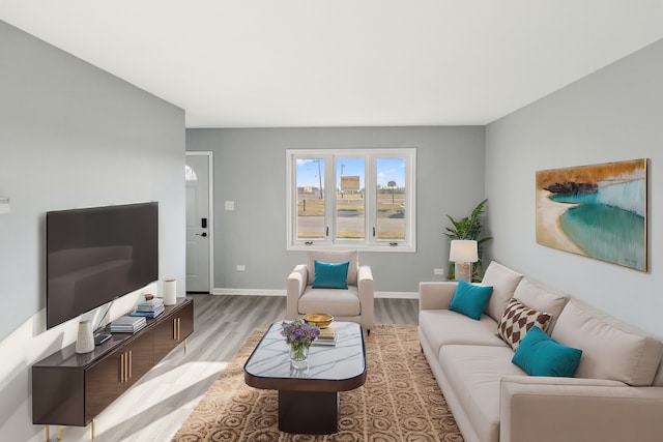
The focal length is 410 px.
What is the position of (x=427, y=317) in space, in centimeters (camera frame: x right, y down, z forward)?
(89, 90, 384)

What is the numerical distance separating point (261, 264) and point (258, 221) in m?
0.66

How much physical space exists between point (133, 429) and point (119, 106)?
2553 mm

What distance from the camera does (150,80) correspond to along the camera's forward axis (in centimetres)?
361

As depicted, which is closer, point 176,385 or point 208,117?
point 176,385

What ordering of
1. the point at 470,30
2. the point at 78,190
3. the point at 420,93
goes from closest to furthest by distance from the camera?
the point at 470,30, the point at 78,190, the point at 420,93

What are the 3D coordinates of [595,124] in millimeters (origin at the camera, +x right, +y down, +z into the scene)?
(2109, -771, 3305)

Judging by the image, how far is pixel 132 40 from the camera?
8.84 ft

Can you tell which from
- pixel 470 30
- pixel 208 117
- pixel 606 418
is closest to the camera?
pixel 606 418

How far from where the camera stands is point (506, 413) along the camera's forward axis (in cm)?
201

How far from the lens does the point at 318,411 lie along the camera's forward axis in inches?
107

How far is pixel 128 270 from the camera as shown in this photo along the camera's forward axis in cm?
355

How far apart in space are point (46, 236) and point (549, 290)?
359 centimetres

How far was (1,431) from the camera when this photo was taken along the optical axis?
2352mm

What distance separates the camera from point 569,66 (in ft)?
10.5

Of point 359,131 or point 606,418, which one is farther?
point 359,131

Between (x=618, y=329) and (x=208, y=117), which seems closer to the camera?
(x=618, y=329)

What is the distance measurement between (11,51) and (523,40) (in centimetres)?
312

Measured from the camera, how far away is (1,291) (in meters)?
2.37

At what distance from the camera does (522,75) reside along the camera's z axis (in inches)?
135

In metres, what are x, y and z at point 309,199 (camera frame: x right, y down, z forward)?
(-0.34, -0.33, 6.31)

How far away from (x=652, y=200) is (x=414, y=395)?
215 cm

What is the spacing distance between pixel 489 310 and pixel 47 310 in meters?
3.52
